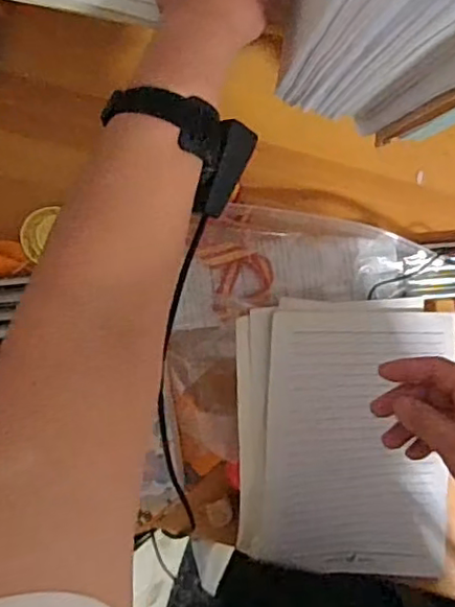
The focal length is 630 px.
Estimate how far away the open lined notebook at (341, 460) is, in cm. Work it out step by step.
Opposite edges: (346, 302), (348, 574)
Actual size ≈ 25.8 cm
Size in the image = √((348 − 346)² + (574 − 302)²) = 272 px
Distance = focal length × actual size ÷ size in the image = 630 × 25.8 ÷ 272 = 59.8 cm
